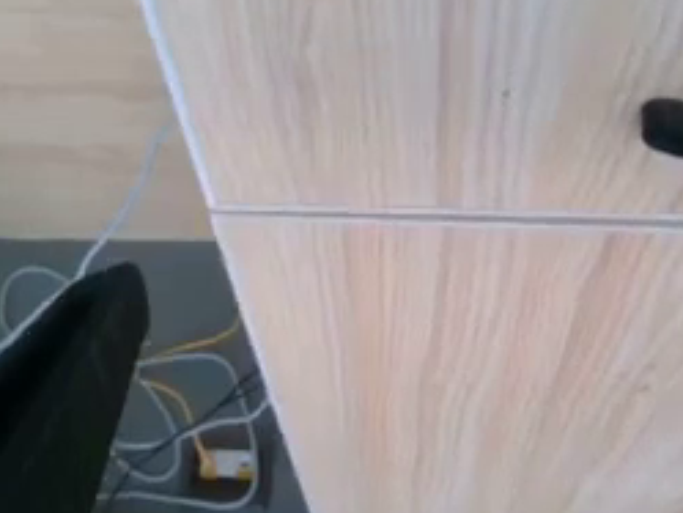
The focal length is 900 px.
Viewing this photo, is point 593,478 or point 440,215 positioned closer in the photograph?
point 440,215

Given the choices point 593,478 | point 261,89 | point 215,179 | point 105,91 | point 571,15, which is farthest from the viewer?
point 105,91

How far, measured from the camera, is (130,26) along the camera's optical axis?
2.977 feet

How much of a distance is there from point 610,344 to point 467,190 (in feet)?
0.499

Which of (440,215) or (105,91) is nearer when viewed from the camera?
(440,215)

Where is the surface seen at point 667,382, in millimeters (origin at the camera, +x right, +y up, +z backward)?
(183, -70, -490)

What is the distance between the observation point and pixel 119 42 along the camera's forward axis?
36.23 inches

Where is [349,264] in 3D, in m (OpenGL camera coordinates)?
(0.005, -0.004, -0.402)

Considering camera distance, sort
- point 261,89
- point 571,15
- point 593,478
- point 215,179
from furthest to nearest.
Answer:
1. point 593,478
2. point 215,179
3. point 261,89
4. point 571,15

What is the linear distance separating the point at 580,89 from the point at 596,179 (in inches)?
2.01

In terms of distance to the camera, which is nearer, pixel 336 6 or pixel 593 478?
pixel 336 6

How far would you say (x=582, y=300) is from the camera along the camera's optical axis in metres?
0.418

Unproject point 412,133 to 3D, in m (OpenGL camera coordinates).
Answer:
(0.026, 0.043, -0.324)

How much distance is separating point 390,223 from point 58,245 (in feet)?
3.014

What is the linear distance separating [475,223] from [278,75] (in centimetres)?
10.9

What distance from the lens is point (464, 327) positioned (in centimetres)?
44.6

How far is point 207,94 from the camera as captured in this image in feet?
1.033

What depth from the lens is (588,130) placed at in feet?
1.037

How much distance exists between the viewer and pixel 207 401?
3.606ft

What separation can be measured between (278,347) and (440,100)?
7.94 inches

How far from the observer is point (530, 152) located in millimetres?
329

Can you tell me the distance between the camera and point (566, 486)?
64.8 cm

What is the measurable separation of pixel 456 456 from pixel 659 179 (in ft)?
1.036
